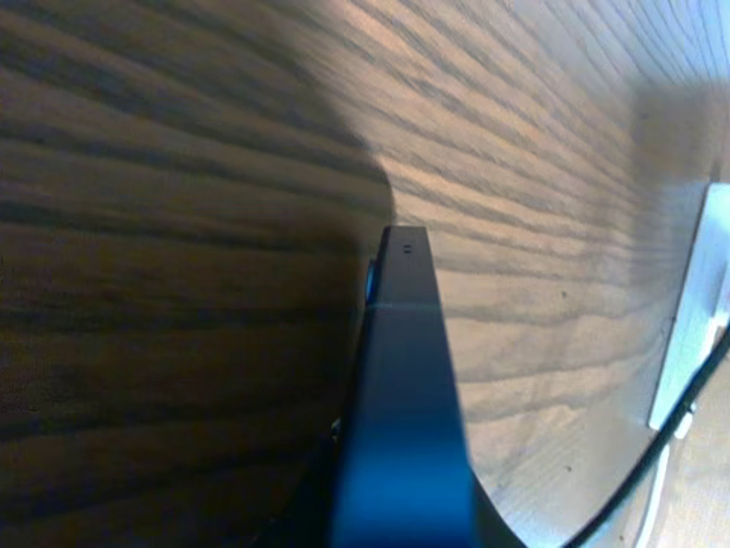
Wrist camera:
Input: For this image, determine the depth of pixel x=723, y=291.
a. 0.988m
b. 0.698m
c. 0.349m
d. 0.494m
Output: c. 0.349m
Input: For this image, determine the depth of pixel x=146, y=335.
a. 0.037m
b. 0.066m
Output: b. 0.066m
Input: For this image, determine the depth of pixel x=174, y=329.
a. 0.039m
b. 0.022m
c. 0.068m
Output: c. 0.068m
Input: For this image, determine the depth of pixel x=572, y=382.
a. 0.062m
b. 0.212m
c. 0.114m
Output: b. 0.212m
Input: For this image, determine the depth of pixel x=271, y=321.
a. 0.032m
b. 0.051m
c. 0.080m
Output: c. 0.080m
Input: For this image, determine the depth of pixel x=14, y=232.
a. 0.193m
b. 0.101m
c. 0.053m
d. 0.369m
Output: c. 0.053m
